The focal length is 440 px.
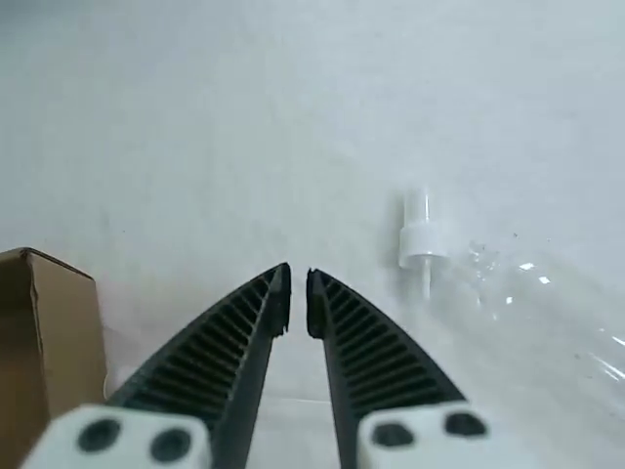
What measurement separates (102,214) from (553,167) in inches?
10.15

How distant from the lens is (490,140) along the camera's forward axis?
10.15 inches

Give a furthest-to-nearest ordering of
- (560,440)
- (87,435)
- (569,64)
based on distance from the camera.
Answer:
(569,64), (560,440), (87,435)

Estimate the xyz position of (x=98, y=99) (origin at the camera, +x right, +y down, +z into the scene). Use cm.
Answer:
(-14.9, -9.0, 29.5)

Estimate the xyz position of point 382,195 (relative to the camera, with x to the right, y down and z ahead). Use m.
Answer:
(0.034, -0.022, 0.245)

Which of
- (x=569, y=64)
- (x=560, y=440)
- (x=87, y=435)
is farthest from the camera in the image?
(x=569, y=64)

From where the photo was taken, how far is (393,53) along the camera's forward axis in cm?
29.0

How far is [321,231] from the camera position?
23.9 centimetres

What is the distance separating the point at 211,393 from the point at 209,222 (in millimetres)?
163

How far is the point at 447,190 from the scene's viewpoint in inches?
9.62

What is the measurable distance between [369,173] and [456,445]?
195 millimetres

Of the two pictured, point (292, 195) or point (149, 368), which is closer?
point (149, 368)

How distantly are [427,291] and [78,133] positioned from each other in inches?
9.35

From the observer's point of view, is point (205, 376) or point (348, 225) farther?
point (348, 225)

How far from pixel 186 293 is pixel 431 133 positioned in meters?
0.17

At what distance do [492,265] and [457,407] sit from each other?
0.539 ft

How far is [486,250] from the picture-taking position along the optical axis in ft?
0.76

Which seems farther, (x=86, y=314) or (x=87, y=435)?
(x=86, y=314)

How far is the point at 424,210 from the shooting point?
237mm

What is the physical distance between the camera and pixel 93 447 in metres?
0.07

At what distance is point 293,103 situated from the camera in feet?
0.92

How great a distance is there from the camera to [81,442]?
0.07 meters

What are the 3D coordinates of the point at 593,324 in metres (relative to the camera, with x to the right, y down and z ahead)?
(0.133, 0.044, 0.215)
